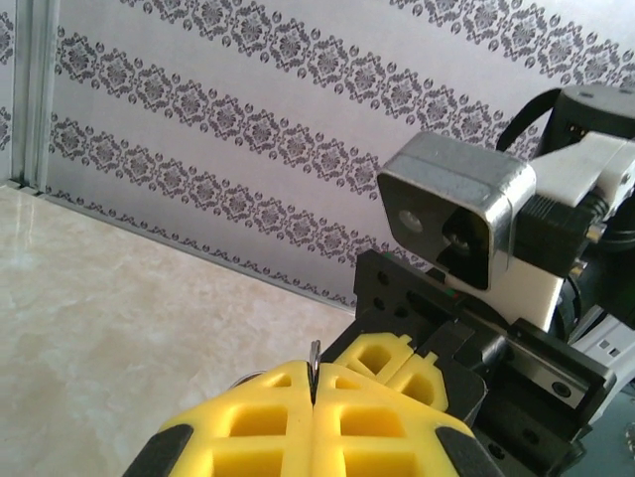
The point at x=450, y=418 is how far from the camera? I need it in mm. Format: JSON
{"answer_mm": 67}
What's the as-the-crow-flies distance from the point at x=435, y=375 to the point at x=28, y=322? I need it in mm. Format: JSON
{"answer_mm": 447}
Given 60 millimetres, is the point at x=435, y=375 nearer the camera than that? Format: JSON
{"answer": false}
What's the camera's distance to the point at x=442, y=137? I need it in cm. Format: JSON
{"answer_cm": 12.2}
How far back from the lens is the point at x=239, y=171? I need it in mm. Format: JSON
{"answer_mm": 654}
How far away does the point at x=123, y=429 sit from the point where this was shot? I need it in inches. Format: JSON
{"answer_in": 14.0}
